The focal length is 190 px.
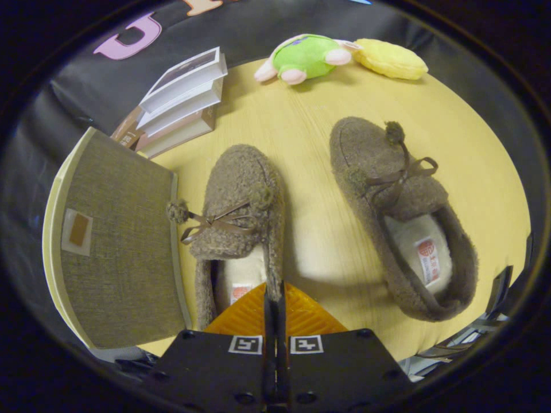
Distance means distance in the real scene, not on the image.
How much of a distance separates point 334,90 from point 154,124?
334 mm

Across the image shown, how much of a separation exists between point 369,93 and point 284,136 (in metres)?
0.205

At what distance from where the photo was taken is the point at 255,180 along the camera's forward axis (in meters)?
0.158

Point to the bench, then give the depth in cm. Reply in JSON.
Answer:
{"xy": [320, 115], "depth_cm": 25.3}

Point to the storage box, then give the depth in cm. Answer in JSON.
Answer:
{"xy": [119, 241], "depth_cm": 14.3}

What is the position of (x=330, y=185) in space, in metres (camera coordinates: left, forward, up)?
(-0.062, 0.205, 0.028)

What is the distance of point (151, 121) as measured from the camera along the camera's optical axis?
24.9 cm

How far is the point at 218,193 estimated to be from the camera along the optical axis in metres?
0.164

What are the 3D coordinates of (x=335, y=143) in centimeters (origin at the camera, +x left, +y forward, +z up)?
(-5.4, 15.7, 6.7)

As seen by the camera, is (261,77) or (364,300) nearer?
(364,300)

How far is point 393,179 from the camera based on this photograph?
11.3 cm

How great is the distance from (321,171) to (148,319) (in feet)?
0.928

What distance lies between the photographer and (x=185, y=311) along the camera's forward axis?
0.191 m

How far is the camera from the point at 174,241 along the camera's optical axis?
0.750 ft

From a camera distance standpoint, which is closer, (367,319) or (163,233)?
(367,319)

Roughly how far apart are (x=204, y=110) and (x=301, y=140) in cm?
18.1

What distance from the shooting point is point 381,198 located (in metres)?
0.117

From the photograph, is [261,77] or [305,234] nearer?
[305,234]

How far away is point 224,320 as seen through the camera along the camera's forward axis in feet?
0.280
